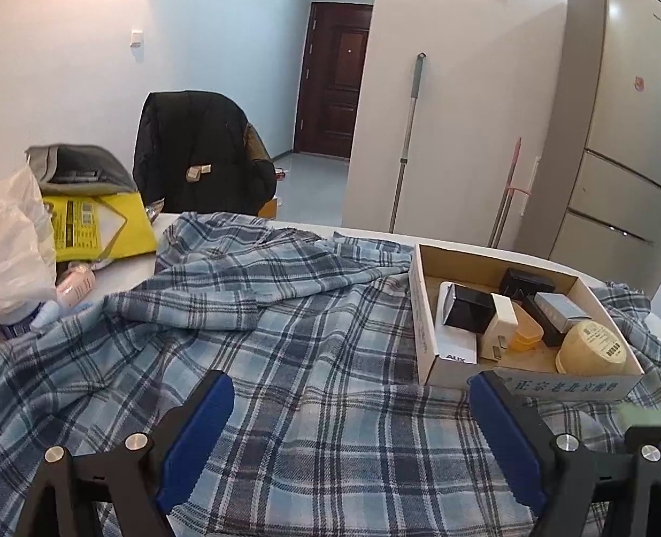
The black jacket at pixel column 198, row 152 or the spot at column 322, row 57: which one is farther away from the camera?

spot at column 322, row 57

What's the z-distance of the cardboard box at pixel column 460, row 377 from the camera? Use cm. Digits only.

21.8

How far is the yellow box at pixel column 96, row 227 from where the picture was taken? Use cm. Digits only.

36.2

Need depth of the spot at column 306, row 244 from the camera. Use cm. Digits only.

38.1

Next: the spot at column 553, row 242 or the spot at column 264, row 29, which is closer to the camera?

spot at column 553, row 242

Can you estimate how far the yellow box at pixel column 96, row 227 is from the cardboard box at pixel column 460, row 377? Use cm. Digits only.

45.9

Let me know the depth of the spot at column 492, row 237. Use cm. Digits only.

137.6

